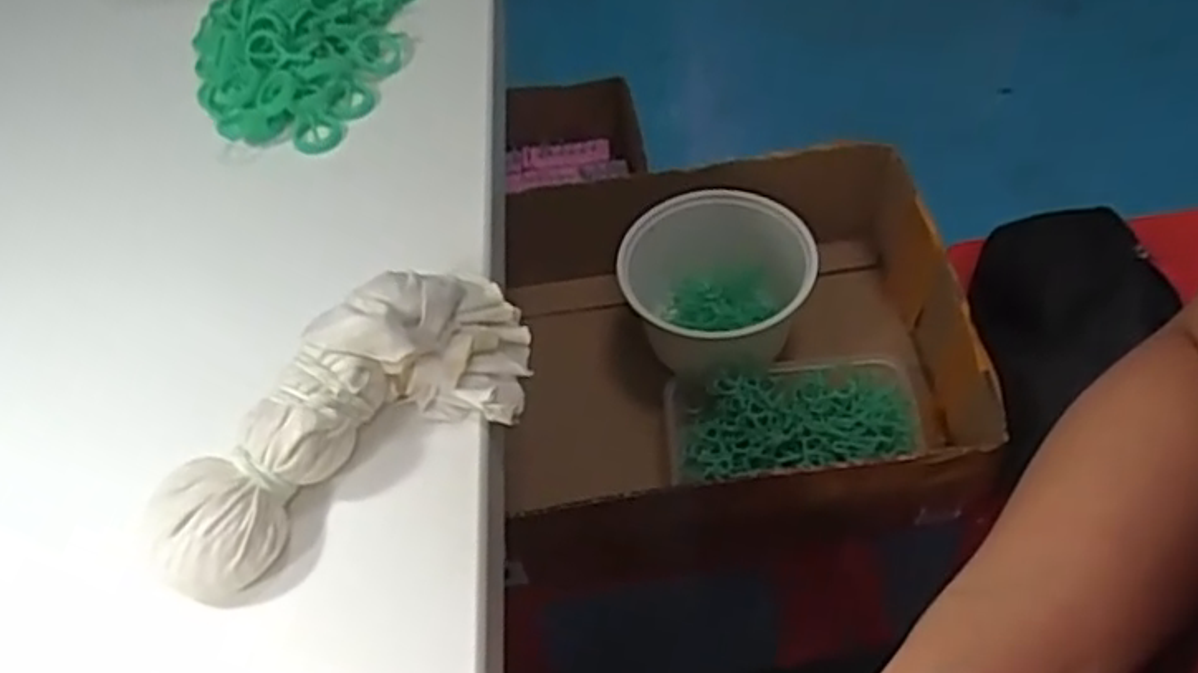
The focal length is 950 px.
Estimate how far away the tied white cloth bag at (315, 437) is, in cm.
35.7
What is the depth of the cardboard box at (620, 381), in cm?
66.5
